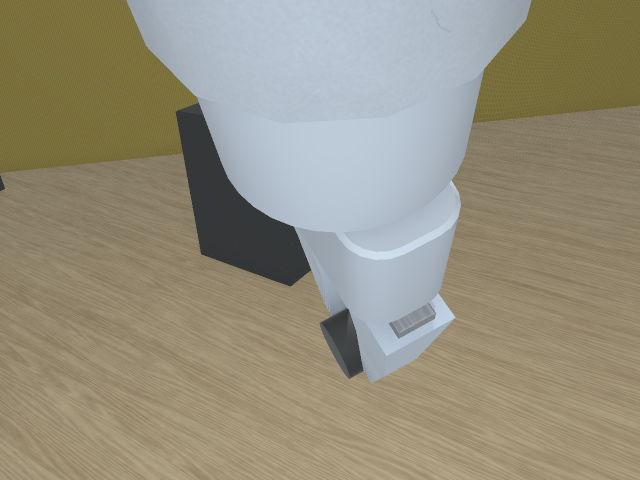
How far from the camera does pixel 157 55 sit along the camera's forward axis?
110 mm

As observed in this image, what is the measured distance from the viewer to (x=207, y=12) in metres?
0.084

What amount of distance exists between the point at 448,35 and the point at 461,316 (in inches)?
74.17

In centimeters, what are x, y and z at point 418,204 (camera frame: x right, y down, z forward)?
(2.5, -0.9, 14.1)

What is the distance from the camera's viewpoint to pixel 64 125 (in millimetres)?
3194

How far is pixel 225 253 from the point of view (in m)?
2.233

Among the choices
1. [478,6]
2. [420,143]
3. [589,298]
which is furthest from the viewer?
[589,298]

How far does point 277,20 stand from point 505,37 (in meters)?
0.046

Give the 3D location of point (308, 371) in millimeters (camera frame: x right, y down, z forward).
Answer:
(-35, 396, 1701)

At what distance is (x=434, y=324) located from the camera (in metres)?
0.187

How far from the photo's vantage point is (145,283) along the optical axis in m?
2.167

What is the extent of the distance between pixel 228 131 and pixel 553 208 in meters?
2.642

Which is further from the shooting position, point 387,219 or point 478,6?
point 387,219

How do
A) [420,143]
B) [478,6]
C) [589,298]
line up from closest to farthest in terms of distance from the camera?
1. [478,6]
2. [420,143]
3. [589,298]

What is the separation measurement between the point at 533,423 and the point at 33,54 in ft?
9.699

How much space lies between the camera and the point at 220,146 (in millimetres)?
136

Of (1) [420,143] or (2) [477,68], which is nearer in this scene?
(2) [477,68]

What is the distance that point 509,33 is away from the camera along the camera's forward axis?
0.103 metres

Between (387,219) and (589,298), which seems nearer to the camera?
(387,219)

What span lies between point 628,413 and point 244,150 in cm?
168.0

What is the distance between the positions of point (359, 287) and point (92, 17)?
3.262m

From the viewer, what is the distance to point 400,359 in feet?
0.695

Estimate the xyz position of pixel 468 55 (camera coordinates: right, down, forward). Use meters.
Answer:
(0.025, -0.031, 0.095)
